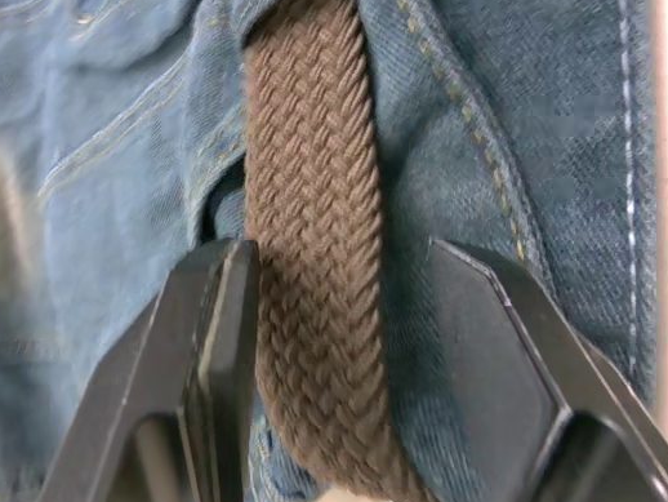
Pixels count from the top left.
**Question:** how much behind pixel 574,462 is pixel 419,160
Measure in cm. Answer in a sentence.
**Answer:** It's 4.1 centimeters farther away.

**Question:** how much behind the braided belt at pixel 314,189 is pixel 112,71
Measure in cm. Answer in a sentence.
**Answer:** It's 6.6 centimeters farther away.

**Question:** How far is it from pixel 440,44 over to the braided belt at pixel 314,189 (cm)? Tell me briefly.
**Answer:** Roughly 3.5 centimeters in a straight line.

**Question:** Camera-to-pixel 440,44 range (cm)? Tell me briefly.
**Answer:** Depth: 9.2 centimeters.

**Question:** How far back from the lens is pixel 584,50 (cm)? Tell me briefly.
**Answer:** Around 8.6 centimeters.

